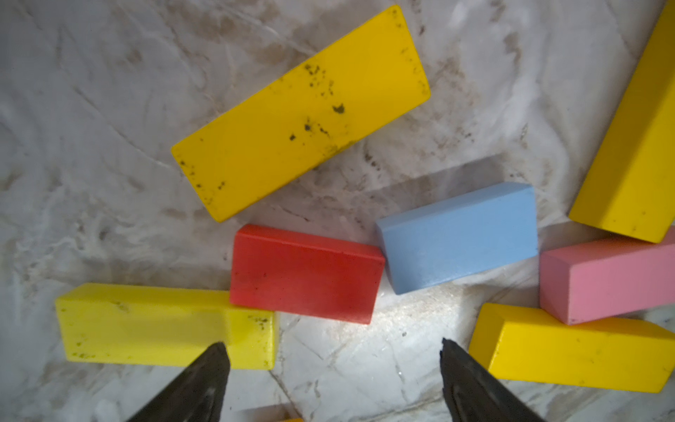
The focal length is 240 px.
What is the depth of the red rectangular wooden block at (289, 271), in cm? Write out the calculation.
Physical span ~ 6.1 cm
Edges: (232, 263), (379, 285)
Span in pixels = sqrt((379 - 232)**2 + (285 - 263)**2) = 149 px
Distance = focal length * physical span / span in pixels = 240 * 6.1 / 149 = 9.8 cm
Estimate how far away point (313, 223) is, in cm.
10.9
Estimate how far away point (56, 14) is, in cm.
8.9
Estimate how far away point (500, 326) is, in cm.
10.7
